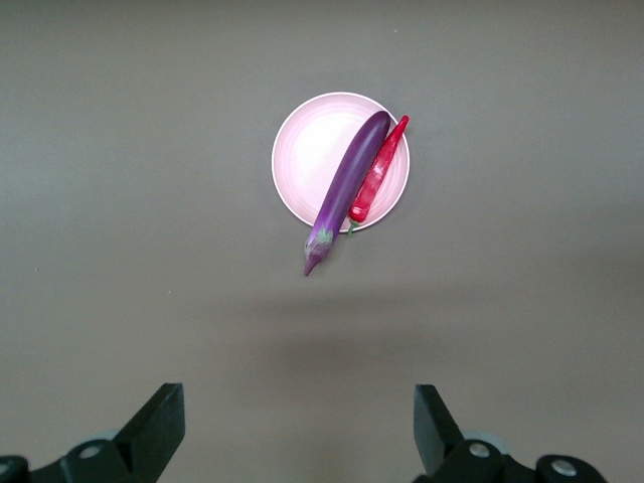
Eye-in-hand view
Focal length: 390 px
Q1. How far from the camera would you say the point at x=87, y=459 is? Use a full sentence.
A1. Judging by eye, the point at x=87, y=459 is 100 mm from the camera.

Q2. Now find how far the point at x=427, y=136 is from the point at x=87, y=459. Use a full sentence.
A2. The point at x=87, y=459 and the point at x=427, y=136 are 553 mm apart.

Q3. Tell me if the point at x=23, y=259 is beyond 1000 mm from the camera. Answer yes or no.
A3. No.

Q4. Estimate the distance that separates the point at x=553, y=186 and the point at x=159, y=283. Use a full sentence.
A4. The distance separating the point at x=553, y=186 and the point at x=159, y=283 is roughly 614 mm.

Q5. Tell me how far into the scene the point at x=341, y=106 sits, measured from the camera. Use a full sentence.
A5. The range from the camera to the point at x=341, y=106 is 559 mm.

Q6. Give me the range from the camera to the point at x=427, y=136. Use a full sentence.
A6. The point at x=427, y=136 lies at roughly 564 mm from the camera.

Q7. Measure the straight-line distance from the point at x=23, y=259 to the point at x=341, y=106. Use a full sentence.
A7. The vector from the point at x=23, y=259 to the point at x=341, y=106 has a length of 562 mm.

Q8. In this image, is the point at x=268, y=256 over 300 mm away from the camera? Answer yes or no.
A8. Yes.

